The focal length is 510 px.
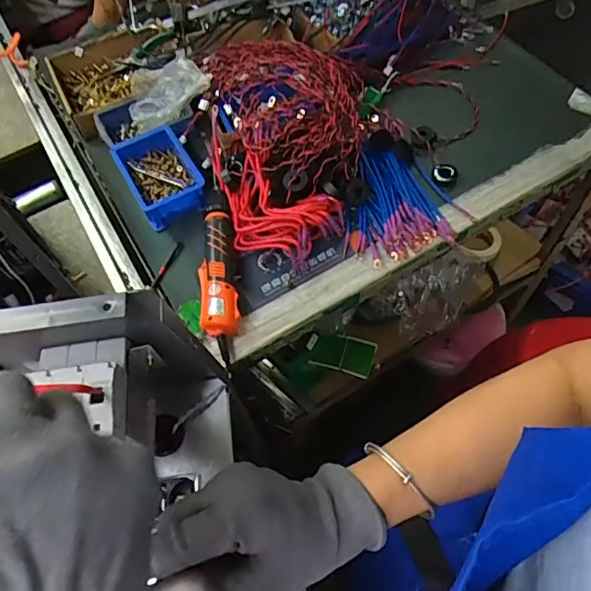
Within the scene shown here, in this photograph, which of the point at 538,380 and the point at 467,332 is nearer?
the point at 538,380

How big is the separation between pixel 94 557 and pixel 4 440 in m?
0.046

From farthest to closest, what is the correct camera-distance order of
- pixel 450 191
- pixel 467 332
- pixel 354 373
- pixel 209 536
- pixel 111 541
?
pixel 467 332
pixel 354 373
pixel 450 191
pixel 209 536
pixel 111 541

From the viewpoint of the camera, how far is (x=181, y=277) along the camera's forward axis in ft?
2.342

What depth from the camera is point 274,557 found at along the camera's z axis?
0.946 feet

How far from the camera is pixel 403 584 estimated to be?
393 millimetres

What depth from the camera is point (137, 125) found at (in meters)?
0.840

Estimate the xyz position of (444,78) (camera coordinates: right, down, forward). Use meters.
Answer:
(0.262, -0.381, 0.897)

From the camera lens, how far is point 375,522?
12.63 inches

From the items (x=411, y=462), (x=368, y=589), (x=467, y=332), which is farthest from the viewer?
(x=467, y=332)

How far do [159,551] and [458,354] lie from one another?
1.088m

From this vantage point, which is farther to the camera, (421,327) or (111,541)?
(421,327)

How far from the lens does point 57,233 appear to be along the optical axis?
79.8 cm

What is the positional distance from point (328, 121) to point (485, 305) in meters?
0.624

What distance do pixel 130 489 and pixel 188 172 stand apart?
0.674 m

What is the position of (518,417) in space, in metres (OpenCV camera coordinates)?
(0.150, 0.082, 0.343)

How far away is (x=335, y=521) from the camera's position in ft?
1.019

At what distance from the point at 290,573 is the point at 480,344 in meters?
1.064

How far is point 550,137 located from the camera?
2.740 ft

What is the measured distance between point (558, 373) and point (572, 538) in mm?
155

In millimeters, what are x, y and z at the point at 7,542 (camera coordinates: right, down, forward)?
(-81, 70, 143)

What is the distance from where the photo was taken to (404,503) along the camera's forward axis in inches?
13.08

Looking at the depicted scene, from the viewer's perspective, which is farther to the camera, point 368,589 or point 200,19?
point 200,19
